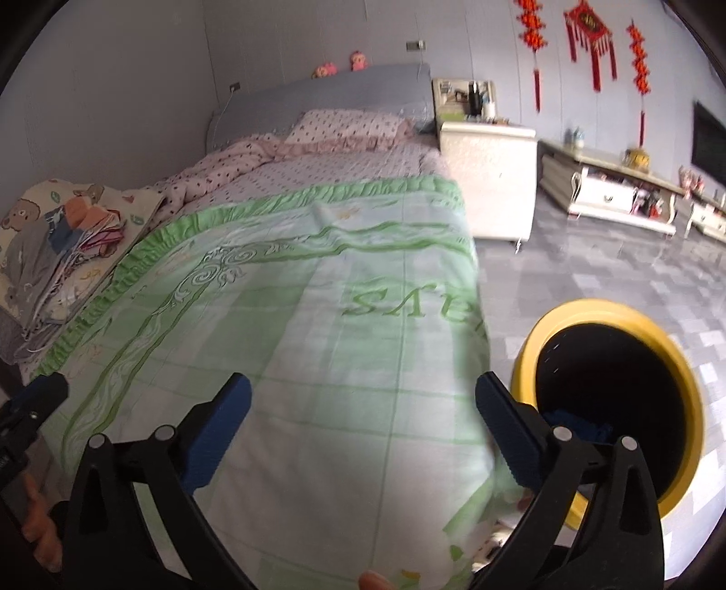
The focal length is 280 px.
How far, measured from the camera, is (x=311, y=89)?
1717 mm

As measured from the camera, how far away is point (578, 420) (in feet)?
1.025

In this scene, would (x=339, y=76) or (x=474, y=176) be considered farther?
(x=339, y=76)

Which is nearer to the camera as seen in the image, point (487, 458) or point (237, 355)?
point (487, 458)

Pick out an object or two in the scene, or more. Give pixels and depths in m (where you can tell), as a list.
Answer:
- yellow-rimmed bin [608, 395]
- white nightstand [488, 182]: 1.103 m
- grey tiled floor [613, 268]

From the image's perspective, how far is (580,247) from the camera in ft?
4.004

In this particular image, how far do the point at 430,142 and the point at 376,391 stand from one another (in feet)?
4.930

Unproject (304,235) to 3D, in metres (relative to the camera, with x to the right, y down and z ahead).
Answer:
(-0.124, -0.124, 0.563)

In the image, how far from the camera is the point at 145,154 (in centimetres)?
142.4

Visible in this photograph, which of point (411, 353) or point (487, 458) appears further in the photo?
point (411, 353)

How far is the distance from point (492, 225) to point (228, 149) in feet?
5.599

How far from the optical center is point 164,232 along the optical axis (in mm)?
712

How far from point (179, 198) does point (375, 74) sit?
162.0cm

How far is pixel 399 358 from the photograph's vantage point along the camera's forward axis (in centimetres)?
27.2

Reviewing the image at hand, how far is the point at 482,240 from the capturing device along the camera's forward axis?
1358 millimetres

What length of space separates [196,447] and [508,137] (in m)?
1.349

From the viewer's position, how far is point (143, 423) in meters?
0.231

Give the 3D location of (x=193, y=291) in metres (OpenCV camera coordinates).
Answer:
(-0.327, -0.006, 0.465)
